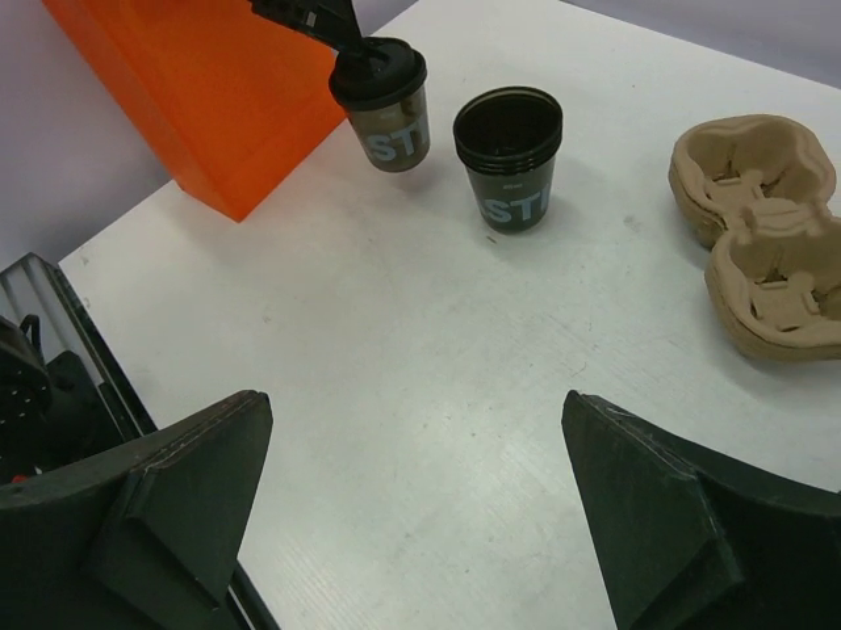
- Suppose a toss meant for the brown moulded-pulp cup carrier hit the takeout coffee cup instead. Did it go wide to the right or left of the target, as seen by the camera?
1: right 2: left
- 2: left
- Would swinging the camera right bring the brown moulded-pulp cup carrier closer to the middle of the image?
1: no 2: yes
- 2: yes
